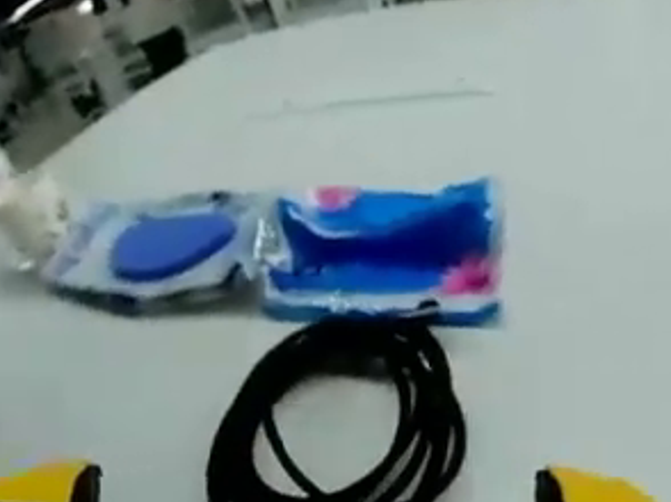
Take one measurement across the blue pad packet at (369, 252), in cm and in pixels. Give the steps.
Physical size: about 13.0 cm
Opposite edges: (261, 252), (498, 252)
Size in the image = 498 - 261 = 237 px
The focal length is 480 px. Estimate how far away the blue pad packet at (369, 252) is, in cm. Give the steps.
Depth = focal length * physical size / size in the image = 480 * 13.0 / 237 = 26.3 cm
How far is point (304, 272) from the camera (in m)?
0.27
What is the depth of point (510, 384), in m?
0.18
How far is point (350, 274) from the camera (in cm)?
26.2
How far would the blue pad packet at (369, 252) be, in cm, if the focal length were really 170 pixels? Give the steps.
Depth = focal length * physical size / size in the image = 170 * 13.0 / 237 = 9.3 cm
